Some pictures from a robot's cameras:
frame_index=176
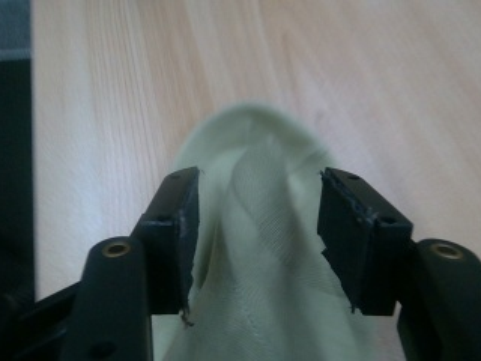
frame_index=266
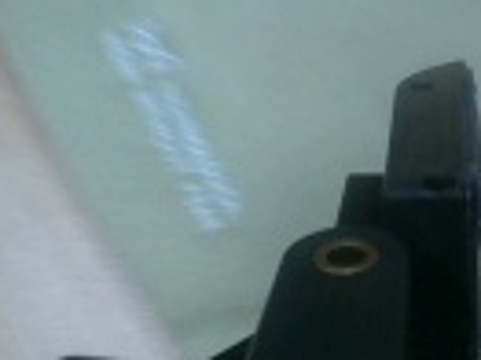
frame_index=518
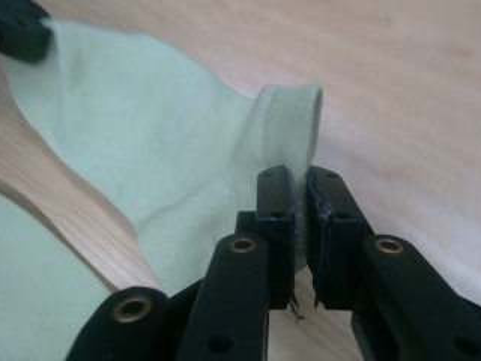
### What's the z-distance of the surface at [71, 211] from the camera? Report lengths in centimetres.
17.8 cm.

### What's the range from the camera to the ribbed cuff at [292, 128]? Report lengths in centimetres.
11.2 cm.

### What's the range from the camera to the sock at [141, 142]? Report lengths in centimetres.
16.2 cm.

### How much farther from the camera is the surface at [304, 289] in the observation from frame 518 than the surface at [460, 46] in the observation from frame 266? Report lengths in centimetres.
2.4 cm.

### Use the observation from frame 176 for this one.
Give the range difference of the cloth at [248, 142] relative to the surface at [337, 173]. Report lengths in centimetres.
4.2 cm.

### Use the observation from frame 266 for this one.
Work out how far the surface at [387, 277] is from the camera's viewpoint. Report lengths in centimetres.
6.6 cm.

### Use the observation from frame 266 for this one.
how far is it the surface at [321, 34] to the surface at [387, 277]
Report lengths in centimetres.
6.9 cm.

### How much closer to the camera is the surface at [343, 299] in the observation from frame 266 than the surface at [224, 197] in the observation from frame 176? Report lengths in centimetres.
5.5 cm.

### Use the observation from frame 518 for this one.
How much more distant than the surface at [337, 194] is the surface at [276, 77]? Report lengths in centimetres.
10.9 cm.

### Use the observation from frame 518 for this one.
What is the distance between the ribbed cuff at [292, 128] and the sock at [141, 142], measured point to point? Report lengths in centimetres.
8.2 cm.

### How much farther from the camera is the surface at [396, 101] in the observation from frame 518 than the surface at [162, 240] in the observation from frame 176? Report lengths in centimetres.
10.5 cm.

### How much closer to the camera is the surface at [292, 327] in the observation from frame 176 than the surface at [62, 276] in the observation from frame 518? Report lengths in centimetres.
6.8 cm.

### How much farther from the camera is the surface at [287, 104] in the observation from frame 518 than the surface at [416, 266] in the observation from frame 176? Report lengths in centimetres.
4.8 cm.

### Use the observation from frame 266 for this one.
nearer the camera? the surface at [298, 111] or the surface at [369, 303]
The surface at [369, 303].

